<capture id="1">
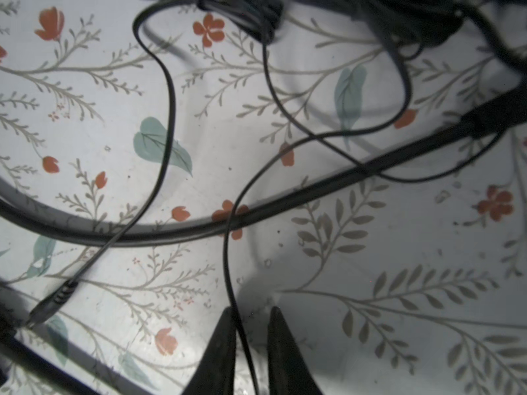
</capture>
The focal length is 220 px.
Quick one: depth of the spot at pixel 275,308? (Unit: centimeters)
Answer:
9.2 centimeters.
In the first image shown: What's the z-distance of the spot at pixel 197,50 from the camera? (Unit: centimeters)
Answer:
9.9 centimeters.
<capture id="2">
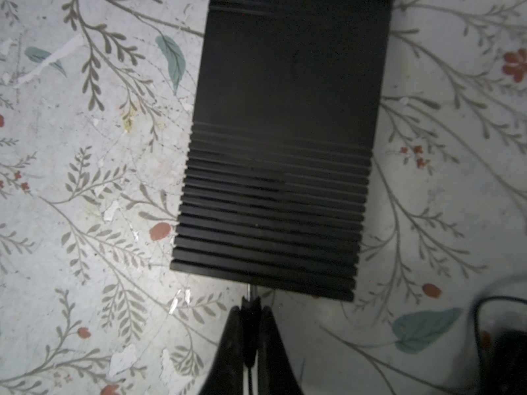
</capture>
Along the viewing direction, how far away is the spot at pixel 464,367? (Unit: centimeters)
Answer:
10.7 centimeters.
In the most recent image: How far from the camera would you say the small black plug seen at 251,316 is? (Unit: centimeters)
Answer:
8.6 centimeters.
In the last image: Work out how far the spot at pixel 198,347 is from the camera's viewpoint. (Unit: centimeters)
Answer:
10.6 centimeters.
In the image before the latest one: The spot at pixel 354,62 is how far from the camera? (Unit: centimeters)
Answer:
9.6 centimeters.
